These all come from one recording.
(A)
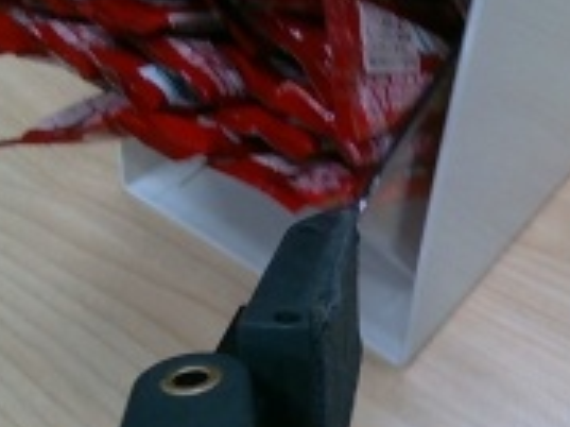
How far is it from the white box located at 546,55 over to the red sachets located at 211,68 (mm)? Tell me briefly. Just about 92 millimeters.
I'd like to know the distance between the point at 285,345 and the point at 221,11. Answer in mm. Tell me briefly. Close to 112 millimeters.
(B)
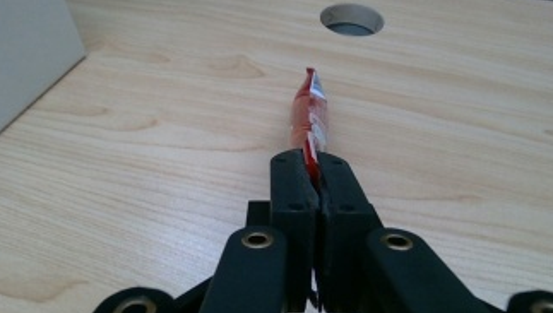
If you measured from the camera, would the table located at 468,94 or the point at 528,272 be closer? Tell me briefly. the point at 528,272
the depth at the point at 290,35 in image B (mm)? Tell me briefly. Its depth is about 280 millimeters.
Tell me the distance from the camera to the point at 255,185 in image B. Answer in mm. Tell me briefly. Its depth is about 189 millimeters.
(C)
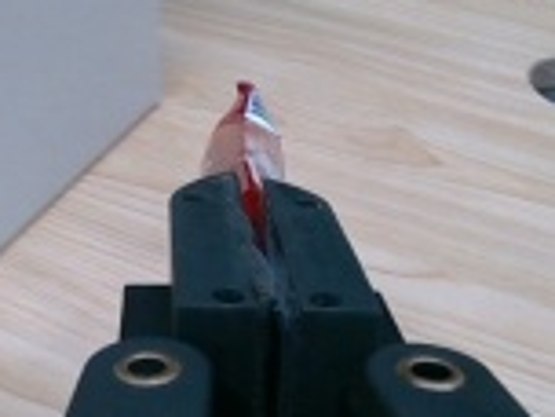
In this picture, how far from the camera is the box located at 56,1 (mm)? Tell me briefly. 264 millimeters from the camera.
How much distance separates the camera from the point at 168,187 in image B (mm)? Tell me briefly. About 187 millimeters.
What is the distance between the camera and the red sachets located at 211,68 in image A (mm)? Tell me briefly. Roughly 166 millimeters.
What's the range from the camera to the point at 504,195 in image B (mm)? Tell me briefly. 187 millimeters from the camera.
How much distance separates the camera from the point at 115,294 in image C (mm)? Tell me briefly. Its depth is about 273 millimeters.
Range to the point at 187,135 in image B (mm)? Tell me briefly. It's about 211 millimeters away.
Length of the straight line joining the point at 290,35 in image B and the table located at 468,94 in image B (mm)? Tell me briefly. About 130 millimeters.
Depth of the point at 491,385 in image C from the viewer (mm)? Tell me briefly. About 73 millimeters.
